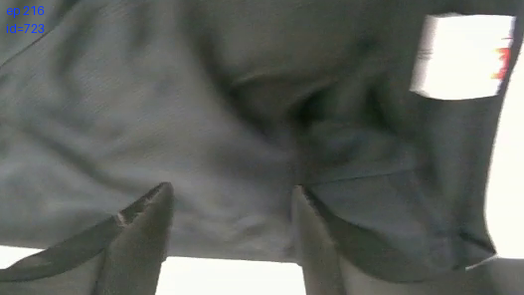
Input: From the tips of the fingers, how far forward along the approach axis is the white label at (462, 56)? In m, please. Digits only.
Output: 0.033
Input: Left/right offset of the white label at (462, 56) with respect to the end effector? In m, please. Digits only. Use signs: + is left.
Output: -0.084
